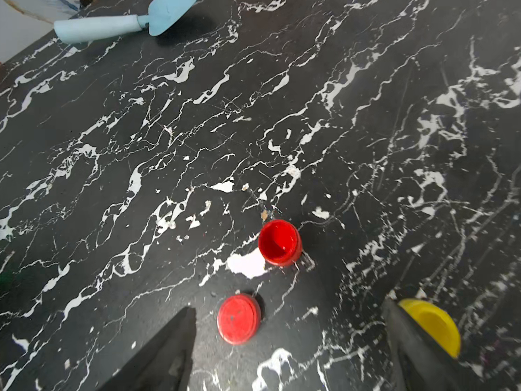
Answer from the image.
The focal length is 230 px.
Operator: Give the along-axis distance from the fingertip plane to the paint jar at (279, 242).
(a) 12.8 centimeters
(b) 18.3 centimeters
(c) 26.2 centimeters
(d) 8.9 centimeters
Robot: d
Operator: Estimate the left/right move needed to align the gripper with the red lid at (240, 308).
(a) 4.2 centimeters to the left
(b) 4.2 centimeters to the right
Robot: a
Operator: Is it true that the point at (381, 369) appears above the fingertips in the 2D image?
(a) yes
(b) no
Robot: b
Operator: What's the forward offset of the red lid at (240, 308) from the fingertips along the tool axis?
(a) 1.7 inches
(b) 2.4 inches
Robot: b
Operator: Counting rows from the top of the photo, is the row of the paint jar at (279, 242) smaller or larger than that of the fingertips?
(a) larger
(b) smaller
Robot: b
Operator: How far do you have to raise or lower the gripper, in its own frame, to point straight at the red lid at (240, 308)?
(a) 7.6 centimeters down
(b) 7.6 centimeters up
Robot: a
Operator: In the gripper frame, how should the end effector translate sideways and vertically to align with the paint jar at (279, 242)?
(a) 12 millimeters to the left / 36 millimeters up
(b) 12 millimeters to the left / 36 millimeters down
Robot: b
